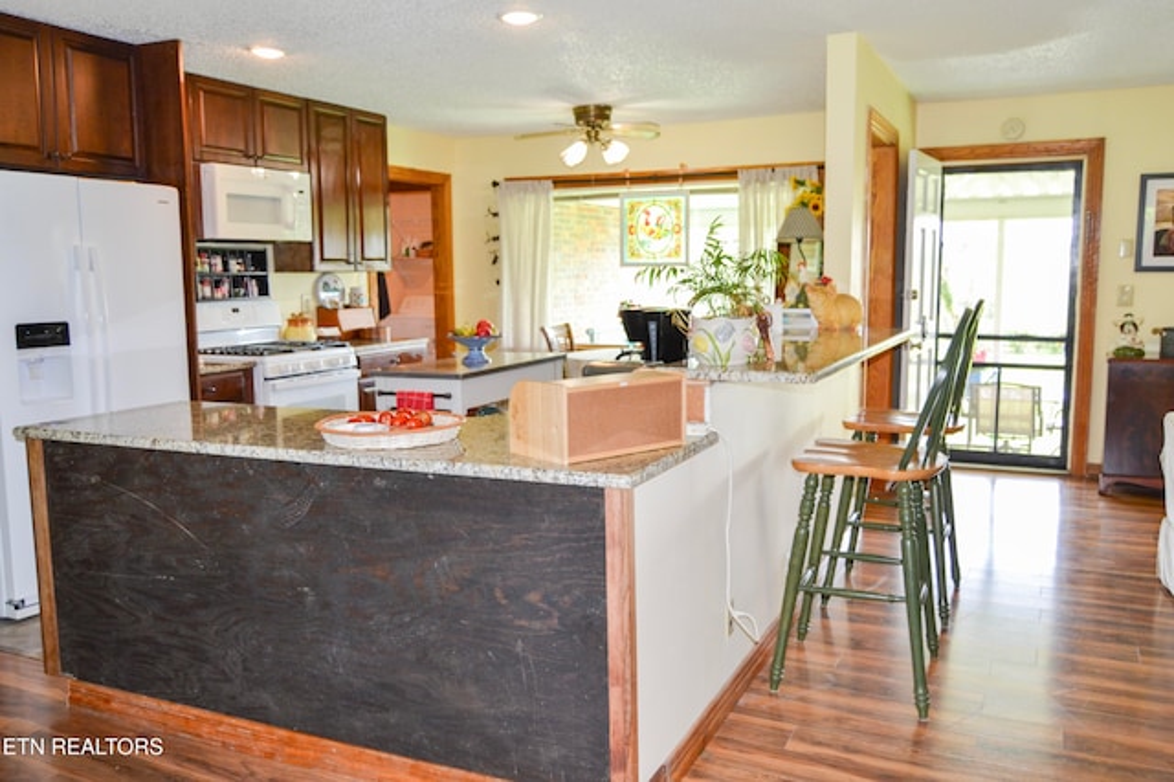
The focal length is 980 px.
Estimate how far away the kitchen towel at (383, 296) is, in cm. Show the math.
Endpoints: (383, 272), (385, 319)
Actual size ≈ 37.1 cm
Size in pixels = √((385 − 383)² + (319 − 272)²) = 47 px
Depth = focal length × actual size ÷ size in pixels = 980 × 37.1 ÷ 47 = 773.6 cm
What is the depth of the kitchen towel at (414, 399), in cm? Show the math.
Endpoints: (395, 399), (434, 402)
Actual size ≈ 10.5 cm
Size in pixels = √((434 − 395)² + (402 − 399)²) = 39 px
Depth = focal length × actual size ÷ size in pixels = 980 × 10.5 ÷ 39 = 263.8 cm
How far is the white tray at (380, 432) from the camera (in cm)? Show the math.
Endpoints: (317, 430), (462, 428)
Actual size ≈ 34.0 cm
Size in pixels = √((462 − 317)² + (430 − 428)²) = 145 px
Depth = focal length × actual size ÷ size in pixels = 980 × 34.0 ÷ 145 = 229.8 cm
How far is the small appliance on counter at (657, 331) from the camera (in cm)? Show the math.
Endpoints: (618, 313), (688, 313)
Actual size ≈ 36.0 cm
Size in pixels = 688 − 618 = 70 px
Depth = focal length × actual size ÷ size in pixels = 980 × 36.0 ÷ 70 = 504.0 cm
